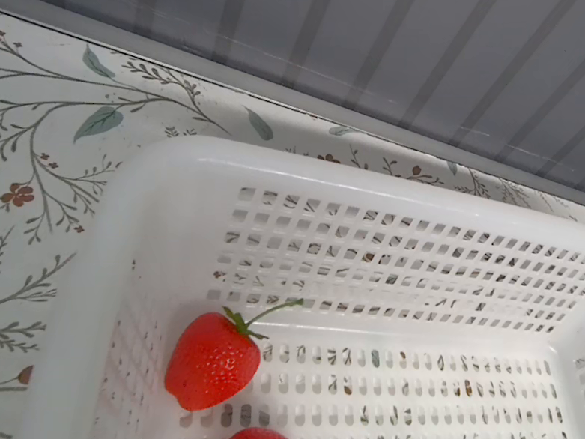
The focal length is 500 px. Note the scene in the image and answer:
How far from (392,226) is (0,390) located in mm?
188

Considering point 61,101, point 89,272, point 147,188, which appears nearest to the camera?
point 89,272

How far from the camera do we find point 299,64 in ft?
1.408

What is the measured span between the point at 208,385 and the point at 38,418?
0.100m

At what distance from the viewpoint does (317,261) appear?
0.928ft

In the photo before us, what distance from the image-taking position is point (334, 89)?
0.443 meters

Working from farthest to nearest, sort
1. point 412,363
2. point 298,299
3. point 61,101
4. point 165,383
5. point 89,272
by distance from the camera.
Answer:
1. point 61,101
2. point 412,363
3. point 298,299
4. point 165,383
5. point 89,272

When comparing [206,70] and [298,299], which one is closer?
[298,299]

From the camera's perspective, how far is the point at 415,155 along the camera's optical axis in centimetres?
43.1

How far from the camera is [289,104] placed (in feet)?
1.372

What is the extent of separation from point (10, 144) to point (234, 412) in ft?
0.611

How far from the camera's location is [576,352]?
0.346m

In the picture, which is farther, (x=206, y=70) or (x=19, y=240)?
(x=206, y=70)

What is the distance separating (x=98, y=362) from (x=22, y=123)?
19.8 centimetres

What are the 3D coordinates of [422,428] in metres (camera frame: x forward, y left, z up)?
(0.306, -0.080, -0.120)

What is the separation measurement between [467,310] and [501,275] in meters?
0.036

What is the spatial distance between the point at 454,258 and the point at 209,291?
13.7 centimetres

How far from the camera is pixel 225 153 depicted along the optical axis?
235 mm

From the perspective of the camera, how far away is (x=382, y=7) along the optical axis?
1.226 feet

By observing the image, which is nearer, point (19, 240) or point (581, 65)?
point (19, 240)

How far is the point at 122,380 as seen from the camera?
0.711 feet

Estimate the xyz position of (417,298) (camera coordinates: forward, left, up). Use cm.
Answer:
(31.3, -8.0, -4.7)

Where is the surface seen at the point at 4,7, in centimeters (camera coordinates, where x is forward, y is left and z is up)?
(38.0, 17.7, 13.0)
